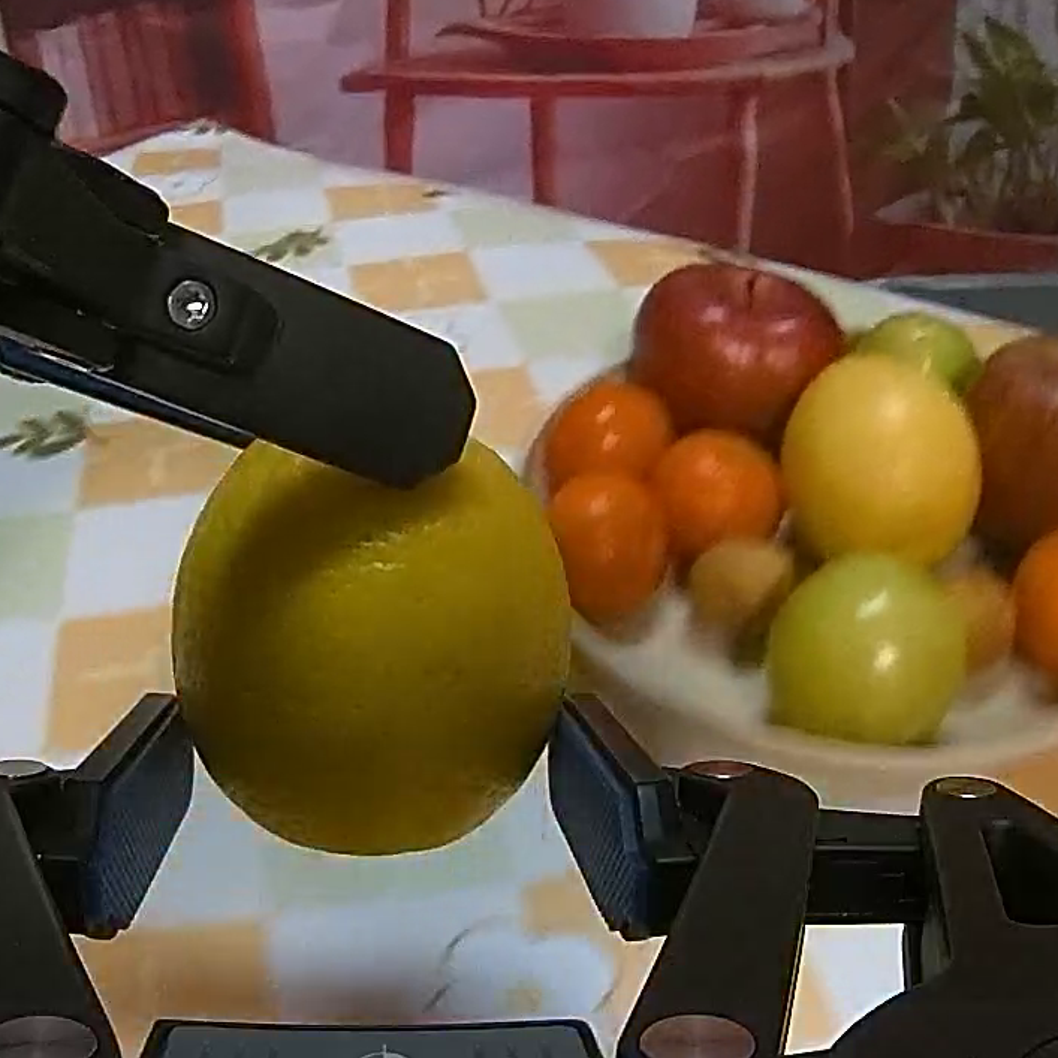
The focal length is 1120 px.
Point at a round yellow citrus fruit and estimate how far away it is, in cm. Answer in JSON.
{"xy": [367, 648], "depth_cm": 11.9}
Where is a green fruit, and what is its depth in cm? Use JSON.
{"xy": [867, 641], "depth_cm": 22.1}
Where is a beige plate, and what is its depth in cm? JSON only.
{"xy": [642, 681], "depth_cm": 25.1}
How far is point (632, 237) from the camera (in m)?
0.510
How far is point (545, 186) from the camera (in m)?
0.961
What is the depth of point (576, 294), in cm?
45.9
